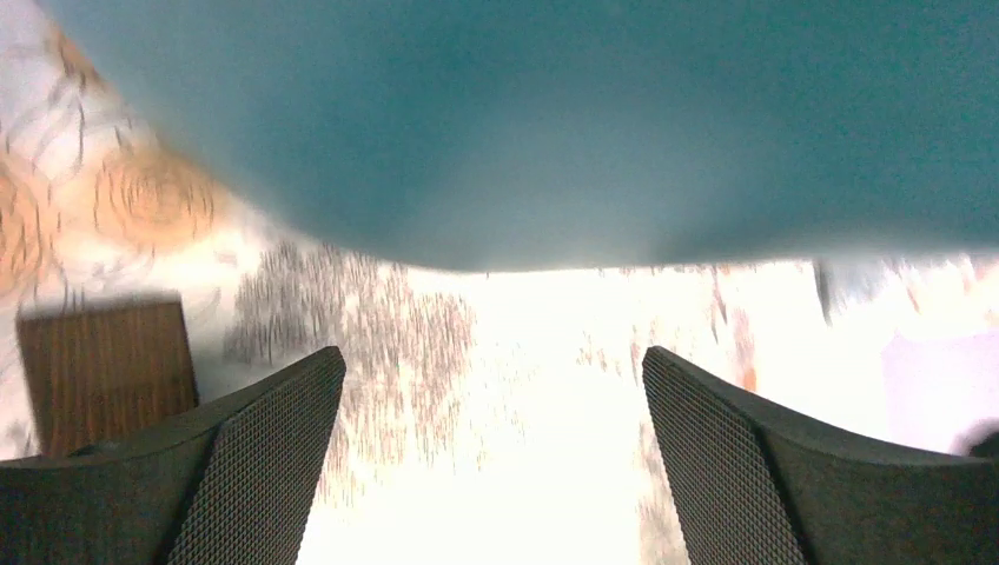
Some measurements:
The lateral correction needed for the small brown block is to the left.
